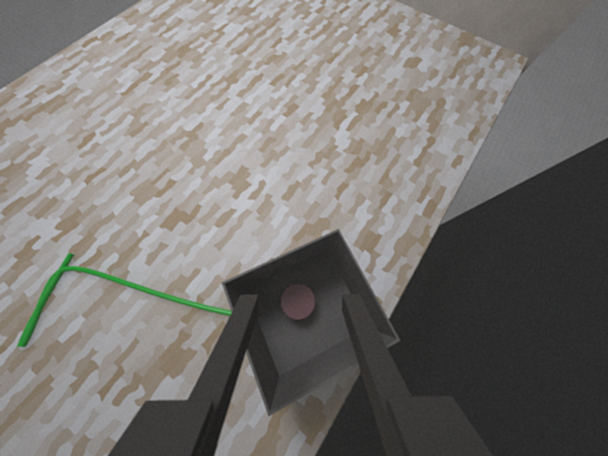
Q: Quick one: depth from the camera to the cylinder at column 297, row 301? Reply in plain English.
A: It's roughly 9.6 inches from the lens.
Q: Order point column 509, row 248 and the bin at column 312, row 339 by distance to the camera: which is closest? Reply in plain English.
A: The bin at column 312, row 339 is closest.
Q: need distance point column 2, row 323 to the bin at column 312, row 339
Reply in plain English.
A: That's roughly 14.3 inches.
